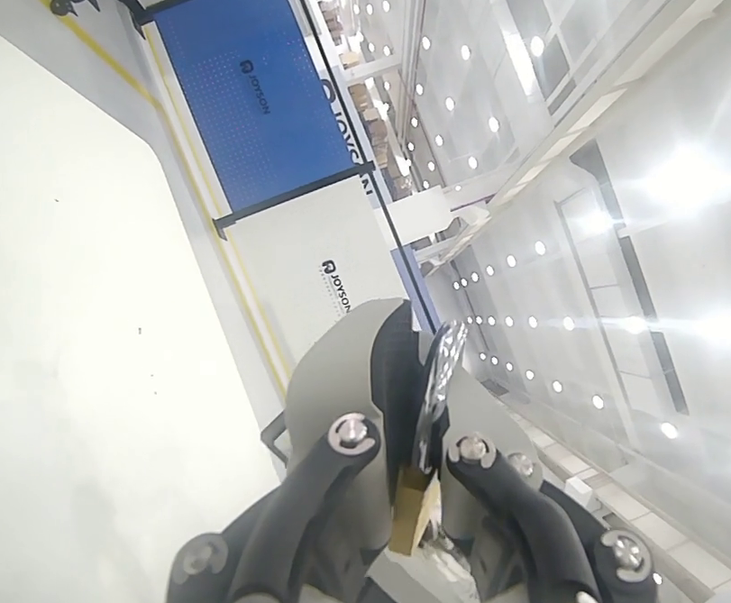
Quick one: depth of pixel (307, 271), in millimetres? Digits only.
3206

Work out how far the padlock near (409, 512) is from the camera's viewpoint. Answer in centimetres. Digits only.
11

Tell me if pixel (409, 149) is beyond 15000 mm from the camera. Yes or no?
No.

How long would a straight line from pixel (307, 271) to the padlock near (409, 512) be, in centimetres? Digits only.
314

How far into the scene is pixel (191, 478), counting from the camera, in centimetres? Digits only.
43

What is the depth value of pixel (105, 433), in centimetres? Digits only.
34

